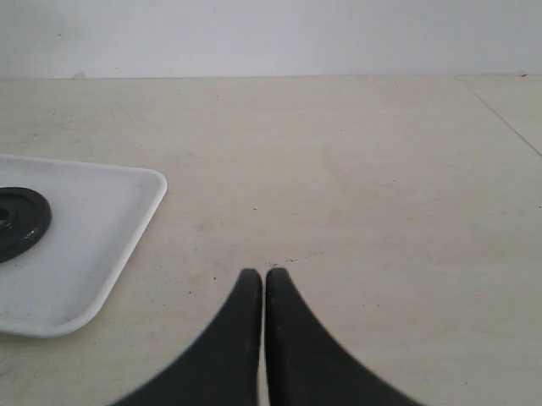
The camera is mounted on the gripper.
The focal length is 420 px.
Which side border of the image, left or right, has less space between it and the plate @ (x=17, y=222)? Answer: left
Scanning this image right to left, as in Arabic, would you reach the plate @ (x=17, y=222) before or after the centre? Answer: after
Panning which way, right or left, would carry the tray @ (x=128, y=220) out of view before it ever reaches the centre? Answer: right
